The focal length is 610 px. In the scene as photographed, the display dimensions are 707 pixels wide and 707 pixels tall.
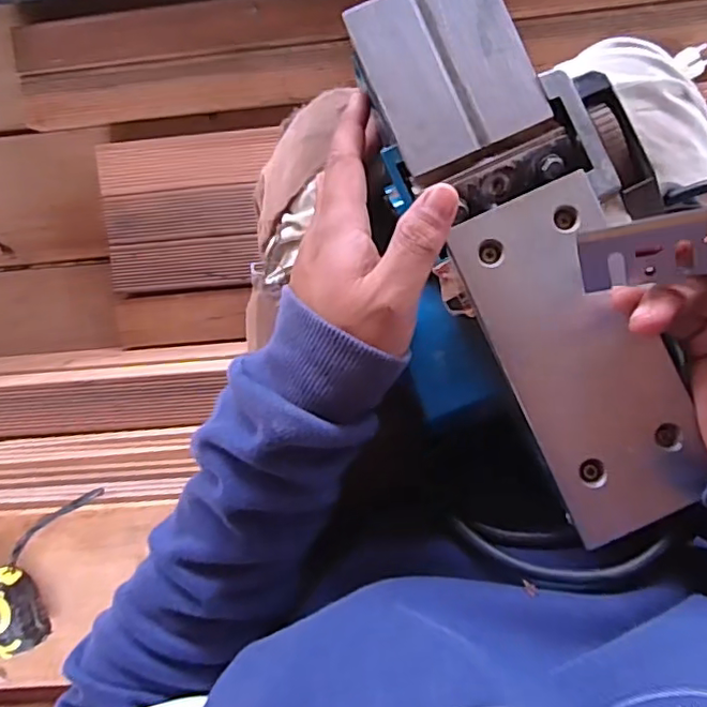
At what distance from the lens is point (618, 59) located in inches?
14.28

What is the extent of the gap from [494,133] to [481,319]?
0.090 m

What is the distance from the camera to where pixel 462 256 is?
28.9 centimetres

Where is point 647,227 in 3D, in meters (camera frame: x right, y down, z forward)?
(0.120, -0.052, 0.243)

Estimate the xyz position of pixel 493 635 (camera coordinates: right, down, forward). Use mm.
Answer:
(60, 119, 270)

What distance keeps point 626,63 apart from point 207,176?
2.134 ft

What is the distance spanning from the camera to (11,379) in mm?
829

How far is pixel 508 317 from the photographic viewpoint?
0.292 meters

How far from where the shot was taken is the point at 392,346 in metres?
0.279

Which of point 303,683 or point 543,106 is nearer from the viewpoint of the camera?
point 303,683

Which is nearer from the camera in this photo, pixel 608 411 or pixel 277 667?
pixel 277 667

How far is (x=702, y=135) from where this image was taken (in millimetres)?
347

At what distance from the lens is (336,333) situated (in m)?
0.275

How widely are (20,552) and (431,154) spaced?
59.0cm

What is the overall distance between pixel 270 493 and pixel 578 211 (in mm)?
198

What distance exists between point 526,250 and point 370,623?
0.182 meters

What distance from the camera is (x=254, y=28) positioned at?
32.72 inches

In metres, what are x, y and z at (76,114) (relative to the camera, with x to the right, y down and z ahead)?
(-0.393, -0.345, 0.860)

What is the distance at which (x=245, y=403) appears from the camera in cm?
29.5

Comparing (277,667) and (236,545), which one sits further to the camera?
(236,545)

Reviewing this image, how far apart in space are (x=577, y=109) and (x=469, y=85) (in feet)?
0.176
